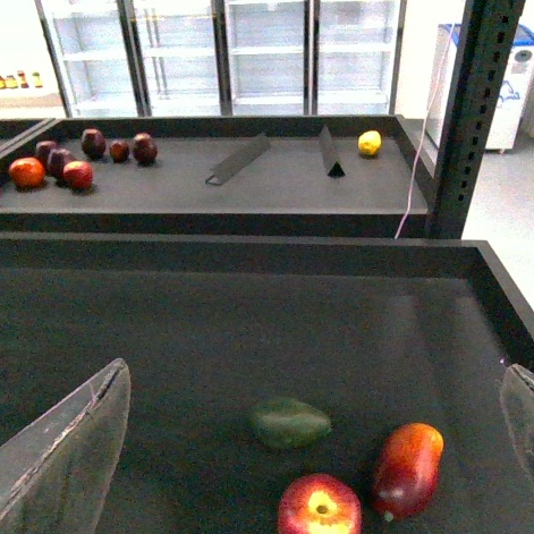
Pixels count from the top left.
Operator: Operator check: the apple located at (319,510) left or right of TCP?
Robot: Right
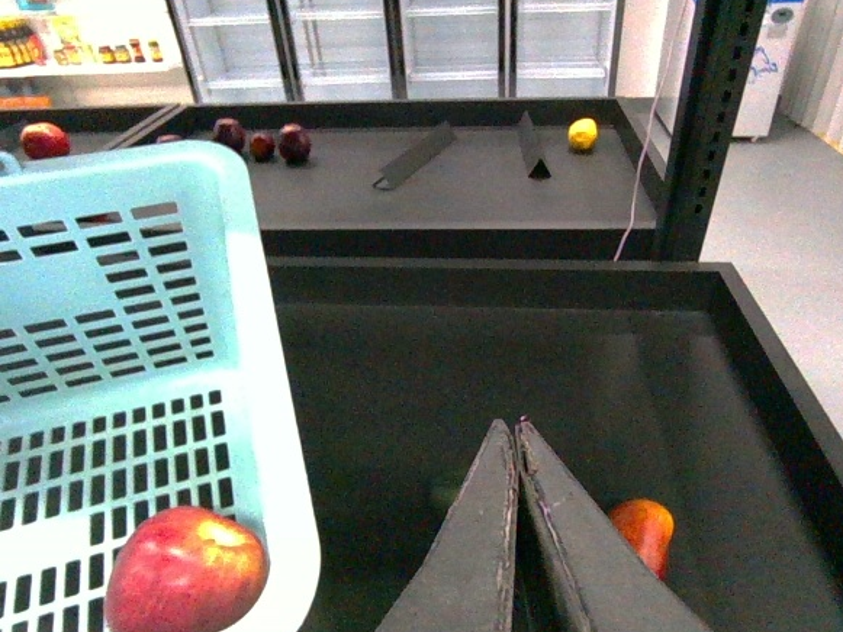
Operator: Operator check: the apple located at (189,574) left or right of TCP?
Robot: Left
